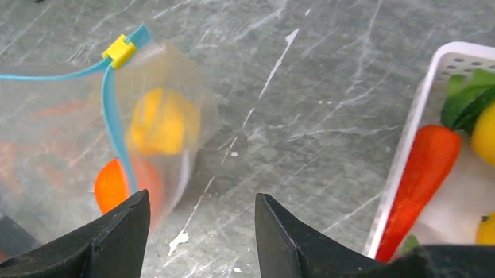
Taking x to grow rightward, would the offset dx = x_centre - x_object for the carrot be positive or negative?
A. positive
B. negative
B.
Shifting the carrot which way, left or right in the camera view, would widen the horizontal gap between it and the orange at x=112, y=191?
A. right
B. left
A.
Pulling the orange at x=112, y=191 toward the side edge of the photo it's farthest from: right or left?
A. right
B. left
A.
